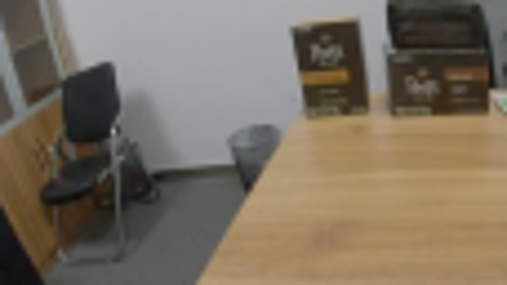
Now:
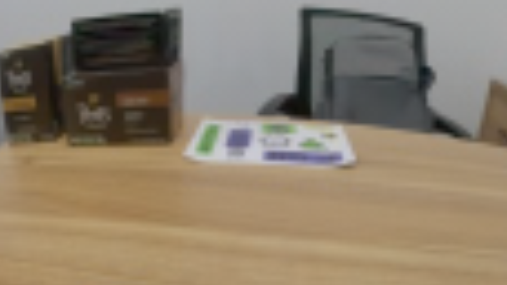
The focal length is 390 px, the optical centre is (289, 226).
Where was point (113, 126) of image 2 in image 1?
[440, 98]
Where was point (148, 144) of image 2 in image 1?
[471, 114]
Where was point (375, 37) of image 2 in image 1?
out of view
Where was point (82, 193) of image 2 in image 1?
[459, 152]
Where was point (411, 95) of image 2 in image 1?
out of view
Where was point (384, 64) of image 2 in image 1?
out of view
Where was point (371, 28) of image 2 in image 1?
out of view
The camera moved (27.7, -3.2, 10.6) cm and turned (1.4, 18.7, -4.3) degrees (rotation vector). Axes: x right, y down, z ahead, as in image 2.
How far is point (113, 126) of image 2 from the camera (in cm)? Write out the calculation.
Match in image 1: (440, 98)
Lens distortion: too large to triangulate
Estimated depth ≈ 44.9 cm
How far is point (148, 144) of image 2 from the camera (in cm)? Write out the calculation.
Match in image 1: (471, 114)
Lens distortion: too large to triangulate
Estimated depth ≈ 46.9 cm
